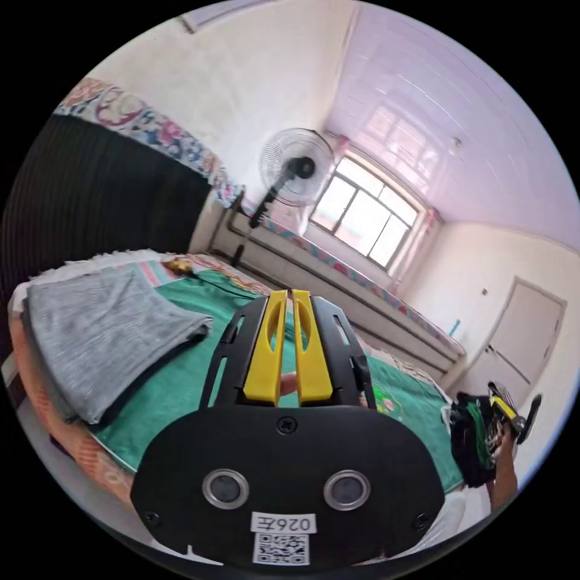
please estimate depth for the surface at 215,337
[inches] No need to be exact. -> 20 inches
